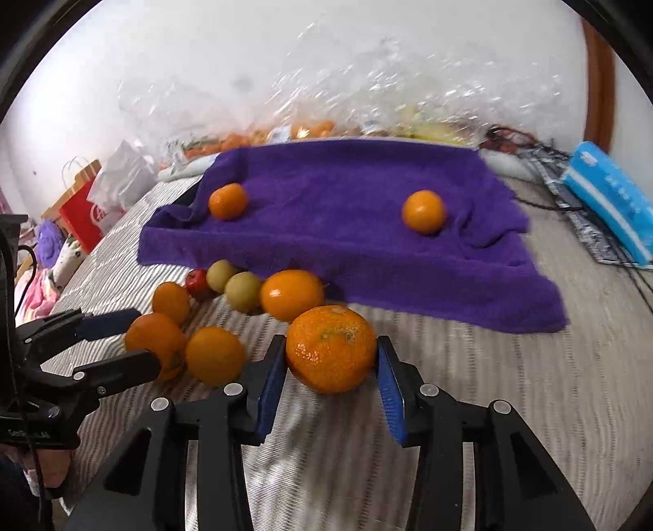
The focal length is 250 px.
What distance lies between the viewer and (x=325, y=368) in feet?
0.32

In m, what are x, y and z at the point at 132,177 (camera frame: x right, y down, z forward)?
(-0.495, -0.252, 0.443)

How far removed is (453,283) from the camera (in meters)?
0.12

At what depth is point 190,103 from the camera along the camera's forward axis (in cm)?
30.1

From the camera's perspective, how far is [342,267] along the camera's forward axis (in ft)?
0.47

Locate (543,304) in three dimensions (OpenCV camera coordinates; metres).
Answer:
(0.128, 0.016, 0.111)

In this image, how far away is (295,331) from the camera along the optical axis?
10.9cm

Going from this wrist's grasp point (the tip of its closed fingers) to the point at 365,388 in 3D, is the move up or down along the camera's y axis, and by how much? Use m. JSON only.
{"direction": "down", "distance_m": 0.020}

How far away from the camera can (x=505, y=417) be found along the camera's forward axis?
57 millimetres

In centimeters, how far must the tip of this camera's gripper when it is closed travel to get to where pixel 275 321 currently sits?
4.7

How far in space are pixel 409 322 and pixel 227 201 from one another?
0.20m

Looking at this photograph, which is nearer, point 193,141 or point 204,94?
point 204,94

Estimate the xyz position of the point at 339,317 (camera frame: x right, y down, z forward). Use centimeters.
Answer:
(0.4, 1.7, 11.1)

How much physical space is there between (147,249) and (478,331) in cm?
30.0

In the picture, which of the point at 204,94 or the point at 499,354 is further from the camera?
the point at 204,94

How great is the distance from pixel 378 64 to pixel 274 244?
36.9 centimetres

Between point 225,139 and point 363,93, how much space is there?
0.28 meters

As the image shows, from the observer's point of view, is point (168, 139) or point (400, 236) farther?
point (168, 139)

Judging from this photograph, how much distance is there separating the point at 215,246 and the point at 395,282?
12.9 cm

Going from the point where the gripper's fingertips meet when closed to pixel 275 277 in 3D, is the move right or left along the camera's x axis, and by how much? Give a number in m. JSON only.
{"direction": "left", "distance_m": 0.034}

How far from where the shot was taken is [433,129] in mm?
270

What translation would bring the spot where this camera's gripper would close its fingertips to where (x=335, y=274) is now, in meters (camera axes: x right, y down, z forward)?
(0.001, -0.039, 0.019)

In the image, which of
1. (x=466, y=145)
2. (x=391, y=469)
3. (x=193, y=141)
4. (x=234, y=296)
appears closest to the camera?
(x=391, y=469)

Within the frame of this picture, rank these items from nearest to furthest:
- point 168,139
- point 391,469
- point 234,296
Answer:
point 391,469 < point 234,296 < point 168,139

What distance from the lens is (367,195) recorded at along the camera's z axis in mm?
238

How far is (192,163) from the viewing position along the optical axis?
0.38m

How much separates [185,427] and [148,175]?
672 mm
